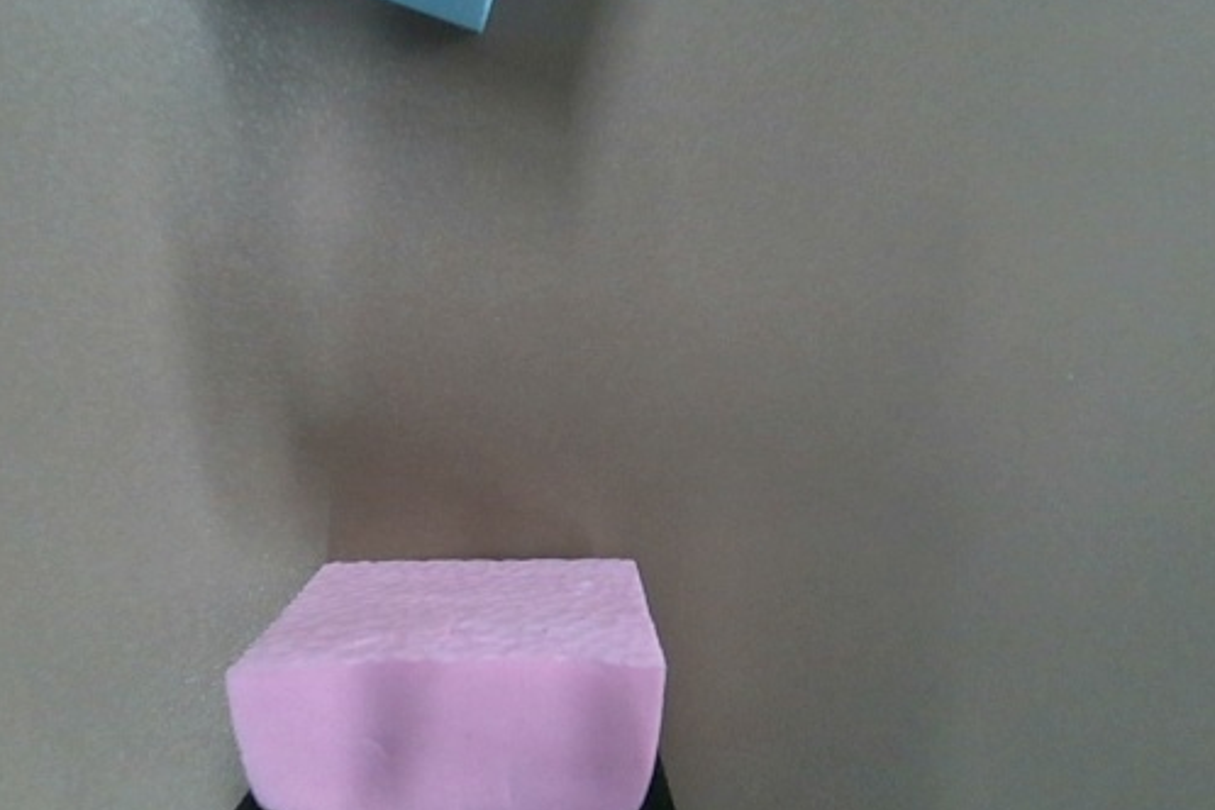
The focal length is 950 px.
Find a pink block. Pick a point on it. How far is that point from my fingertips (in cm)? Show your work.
Where the fingertips would meet: at (465, 781), depth ~ 16.4 cm
Pink block: at (442, 716), depth ~ 12.2 cm
Forward = object depth - fingertip depth = 12.2 - 16.4 = -4.2 cm
Right of the fingertips ~ 0.0 cm
Down from the fingertips ~ -2.4 cm
Total distance = sqrt(forward**2 + right**2 + down**2) = sqrt((-4.2)**2 + 0.0**2 + (-2.4)**2) = 4.8 cm
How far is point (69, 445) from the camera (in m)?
0.17
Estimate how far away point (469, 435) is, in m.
0.18
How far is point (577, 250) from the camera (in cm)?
17.3
